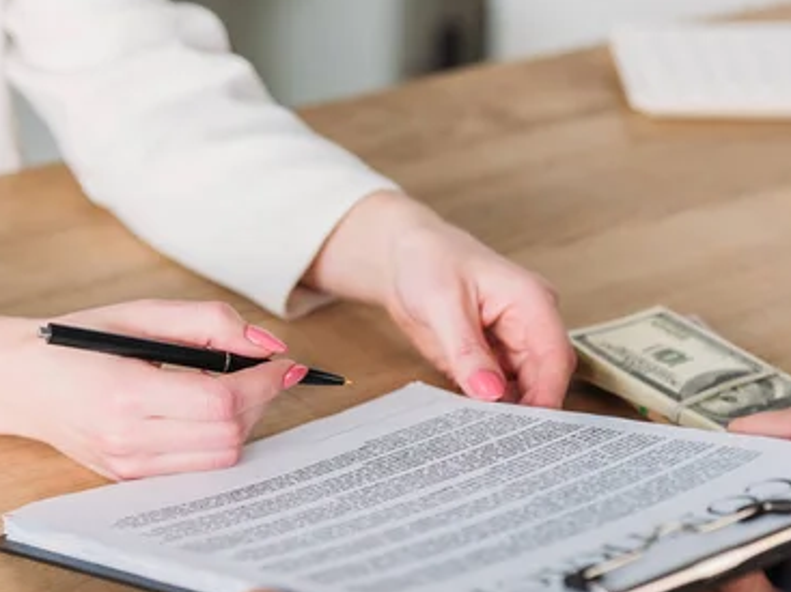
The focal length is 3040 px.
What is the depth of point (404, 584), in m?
1.043
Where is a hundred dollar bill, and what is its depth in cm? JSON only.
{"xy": [684, 371], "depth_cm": 127.1}
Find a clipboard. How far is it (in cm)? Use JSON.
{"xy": [587, 578], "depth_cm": 103.1}
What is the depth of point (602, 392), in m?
1.286
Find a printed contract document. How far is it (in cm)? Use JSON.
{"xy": [445, 513], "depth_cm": 110.1}
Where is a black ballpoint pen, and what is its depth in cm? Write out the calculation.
Pixel: (169, 354)
Endpoints: (39, 332), (350, 382)
Size in the image = sqrt((350 - 39)**2 + (382 - 332)**2) = 315 px
Physical size ~ 12.5 cm
Depth = focal length * physical size / size in the image = 3040 * 12.5 / 315 = 120.6 cm
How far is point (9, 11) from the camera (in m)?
1.505
